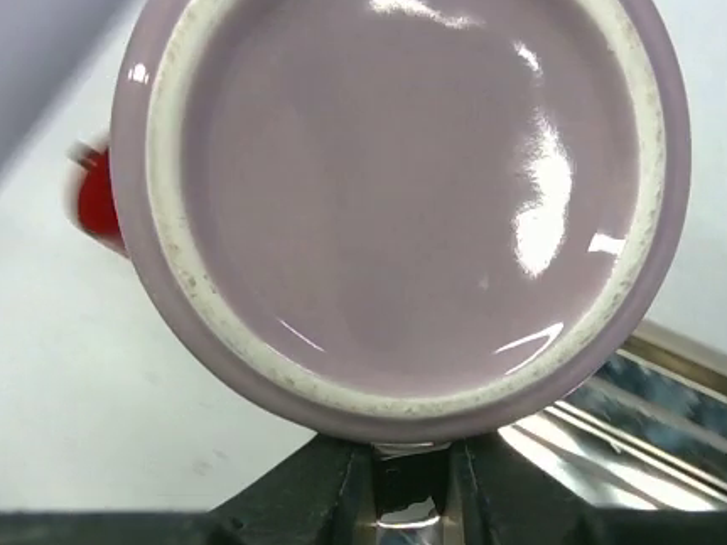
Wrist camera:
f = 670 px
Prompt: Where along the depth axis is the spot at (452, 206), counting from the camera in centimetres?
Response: 9.8 centimeters

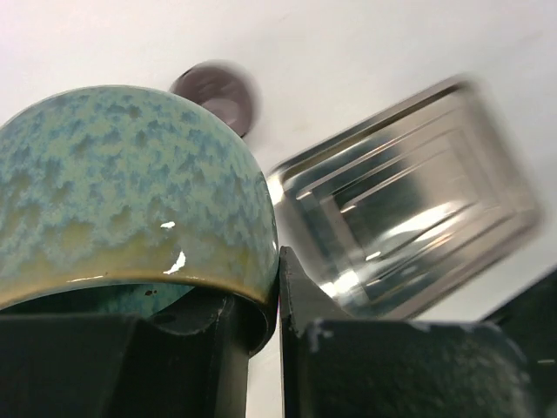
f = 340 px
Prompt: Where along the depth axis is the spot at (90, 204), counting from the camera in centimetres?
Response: 7.6 centimeters

